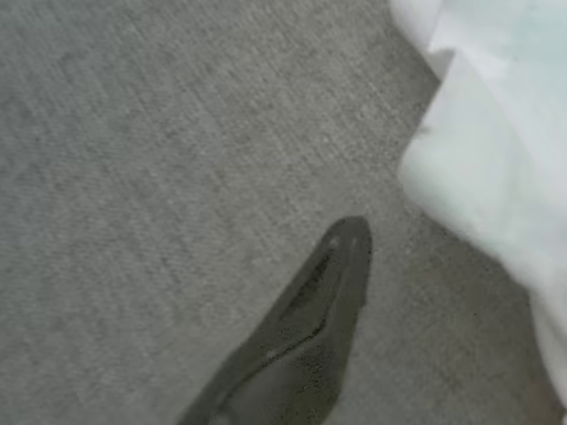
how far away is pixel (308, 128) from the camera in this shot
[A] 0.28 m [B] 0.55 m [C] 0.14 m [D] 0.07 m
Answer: C
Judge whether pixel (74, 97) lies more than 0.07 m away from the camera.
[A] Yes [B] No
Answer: A
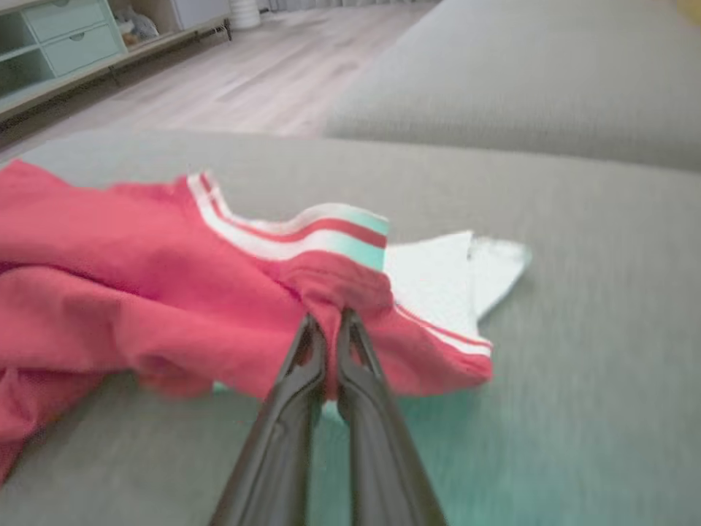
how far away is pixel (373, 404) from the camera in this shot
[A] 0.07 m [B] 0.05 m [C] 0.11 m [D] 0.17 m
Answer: A
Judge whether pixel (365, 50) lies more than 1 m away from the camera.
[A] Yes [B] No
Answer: A
